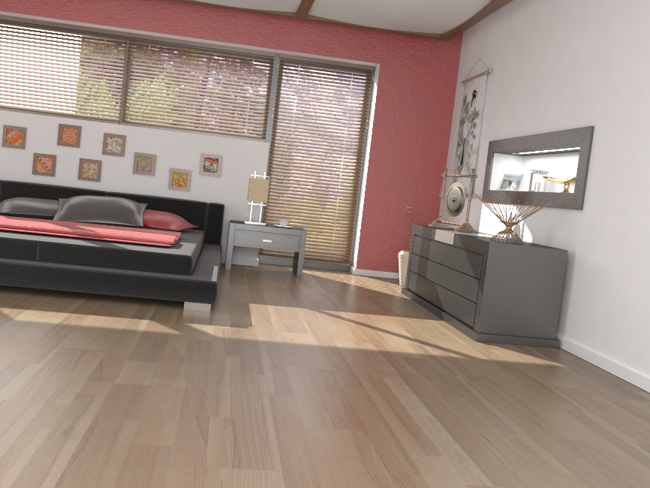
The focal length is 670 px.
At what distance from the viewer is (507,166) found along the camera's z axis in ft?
18.3

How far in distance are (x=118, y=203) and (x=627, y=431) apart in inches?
167

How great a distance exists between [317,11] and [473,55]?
1.54 m

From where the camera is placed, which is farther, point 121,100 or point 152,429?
point 121,100

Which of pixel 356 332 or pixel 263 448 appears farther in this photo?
pixel 356 332

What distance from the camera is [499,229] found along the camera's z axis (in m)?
5.29

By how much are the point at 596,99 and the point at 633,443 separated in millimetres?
2302

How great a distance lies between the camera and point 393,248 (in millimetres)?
6737

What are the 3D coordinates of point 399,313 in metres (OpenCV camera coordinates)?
(0.53, 0.49, 4.73)

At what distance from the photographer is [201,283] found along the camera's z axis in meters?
3.96

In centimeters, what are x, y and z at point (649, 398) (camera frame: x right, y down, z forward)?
(153, 73, 320)

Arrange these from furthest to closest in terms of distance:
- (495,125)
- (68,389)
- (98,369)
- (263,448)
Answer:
(495,125) > (98,369) > (68,389) > (263,448)

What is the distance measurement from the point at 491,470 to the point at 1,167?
17.9ft

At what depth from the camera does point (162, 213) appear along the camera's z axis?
5696 millimetres

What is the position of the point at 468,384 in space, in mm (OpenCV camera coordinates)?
(654, 637, 3062)

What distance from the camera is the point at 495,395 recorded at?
115 inches

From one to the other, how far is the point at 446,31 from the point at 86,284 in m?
4.03

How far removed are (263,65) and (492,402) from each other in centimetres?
465

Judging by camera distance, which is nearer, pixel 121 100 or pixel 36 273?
pixel 36 273

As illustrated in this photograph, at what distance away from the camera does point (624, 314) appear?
11.8 feet

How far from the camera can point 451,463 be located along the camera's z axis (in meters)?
2.10

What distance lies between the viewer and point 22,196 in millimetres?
5904

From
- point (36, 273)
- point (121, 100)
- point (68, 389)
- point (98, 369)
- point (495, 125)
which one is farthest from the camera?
point (121, 100)
